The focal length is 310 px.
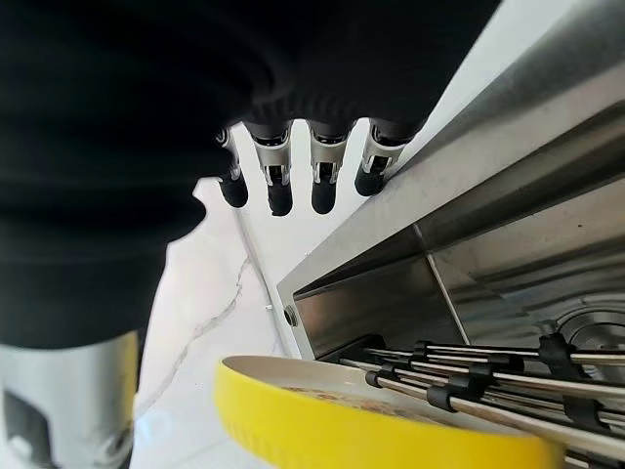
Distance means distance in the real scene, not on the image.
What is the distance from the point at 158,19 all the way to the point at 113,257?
39 millimetres

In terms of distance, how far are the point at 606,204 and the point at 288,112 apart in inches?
8.93

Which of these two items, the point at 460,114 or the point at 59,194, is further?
the point at 460,114

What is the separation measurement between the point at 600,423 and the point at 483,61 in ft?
0.430

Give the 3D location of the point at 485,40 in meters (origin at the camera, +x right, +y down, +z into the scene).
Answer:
(0.069, -0.077, 0.110)

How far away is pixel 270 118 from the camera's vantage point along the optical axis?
0.092 m

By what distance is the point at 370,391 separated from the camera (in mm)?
196

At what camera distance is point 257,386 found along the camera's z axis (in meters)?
0.118

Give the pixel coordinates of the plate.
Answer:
(371, 430)

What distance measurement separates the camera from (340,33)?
0.203 ft

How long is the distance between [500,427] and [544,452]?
1.4cm

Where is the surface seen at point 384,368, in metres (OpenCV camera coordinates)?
(0.053, 0.072, 0.188)

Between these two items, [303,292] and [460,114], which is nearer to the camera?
[460,114]

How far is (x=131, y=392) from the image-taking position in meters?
0.081

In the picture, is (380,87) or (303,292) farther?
(303,292)

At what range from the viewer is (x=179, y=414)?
430mm

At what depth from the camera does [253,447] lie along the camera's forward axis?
118 millimetres

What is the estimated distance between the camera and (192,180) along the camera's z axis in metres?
0.062
